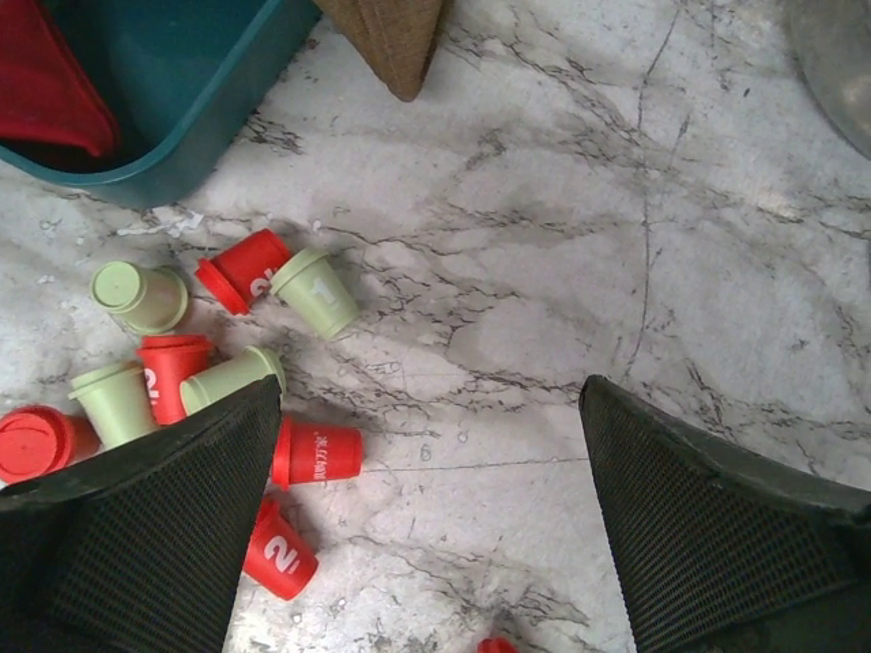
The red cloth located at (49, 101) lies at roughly 24.8 centimetres from the camera.
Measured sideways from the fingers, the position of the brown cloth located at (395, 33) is 1.7 centimetres left.
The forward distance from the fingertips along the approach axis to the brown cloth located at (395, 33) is 21.0 centimetres.
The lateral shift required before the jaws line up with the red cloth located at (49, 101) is 17.7 centimetres left.
